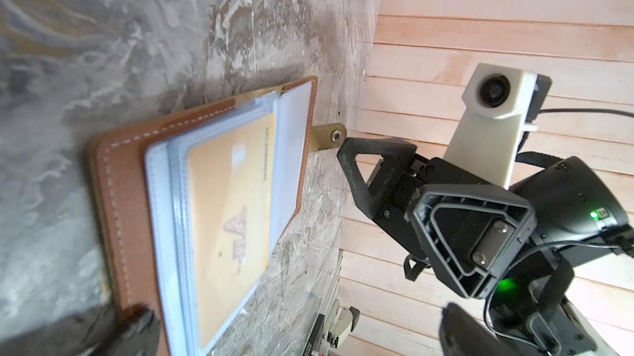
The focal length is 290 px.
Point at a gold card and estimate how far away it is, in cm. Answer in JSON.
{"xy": [228, 163], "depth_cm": 11.2}
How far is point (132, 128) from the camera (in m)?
0.08
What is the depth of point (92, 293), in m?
0.08
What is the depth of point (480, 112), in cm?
20.4
